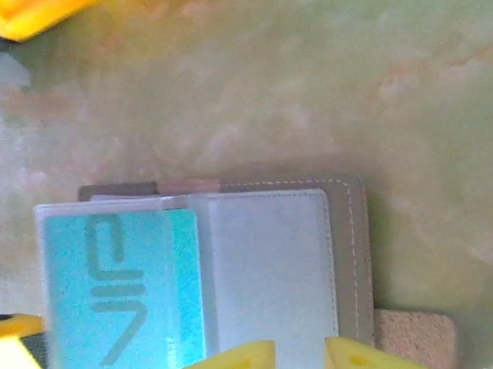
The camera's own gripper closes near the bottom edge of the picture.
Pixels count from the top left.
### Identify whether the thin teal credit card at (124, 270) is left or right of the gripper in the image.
Left

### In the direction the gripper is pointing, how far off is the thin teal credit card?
About 5.8 centimetres

